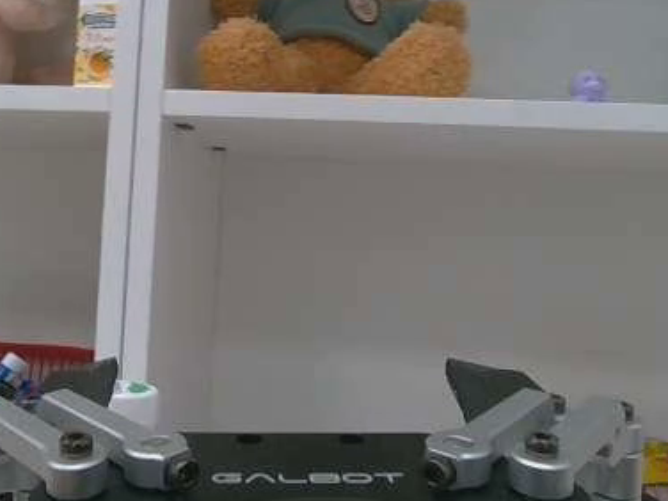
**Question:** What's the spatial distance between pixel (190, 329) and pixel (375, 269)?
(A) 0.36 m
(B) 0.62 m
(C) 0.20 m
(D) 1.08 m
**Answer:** C

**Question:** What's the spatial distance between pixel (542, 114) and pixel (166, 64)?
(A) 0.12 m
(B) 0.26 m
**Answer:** B

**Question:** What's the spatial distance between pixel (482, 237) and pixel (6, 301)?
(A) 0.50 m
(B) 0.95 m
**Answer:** A

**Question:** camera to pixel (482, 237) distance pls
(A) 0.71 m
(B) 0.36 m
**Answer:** A

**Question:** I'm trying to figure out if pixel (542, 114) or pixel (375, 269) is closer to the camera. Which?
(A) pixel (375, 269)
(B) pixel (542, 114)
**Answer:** B

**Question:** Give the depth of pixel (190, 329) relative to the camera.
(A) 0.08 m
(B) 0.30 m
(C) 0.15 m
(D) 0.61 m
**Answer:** D

